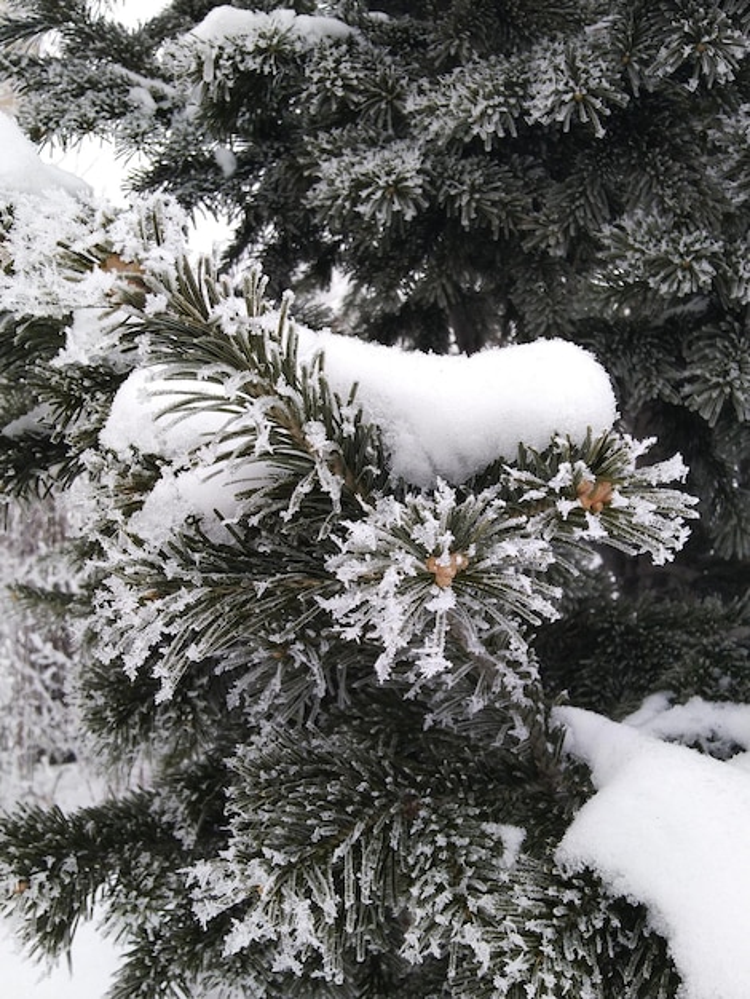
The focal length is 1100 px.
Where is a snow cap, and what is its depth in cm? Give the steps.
Location: (466, 399)
Edge pixels: (300, 358), (616, 409)
Apparent span = √((616 − 300)² + (409 − 358)²) = 320 px
Real span ≈ 12.5 cm
Distance from the camera = focal length × real span / apparent span = 1100 × 12.5 / 320 = 43.0 cm
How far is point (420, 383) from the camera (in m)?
0.43
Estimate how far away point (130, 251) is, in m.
0.37
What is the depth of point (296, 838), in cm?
47.6
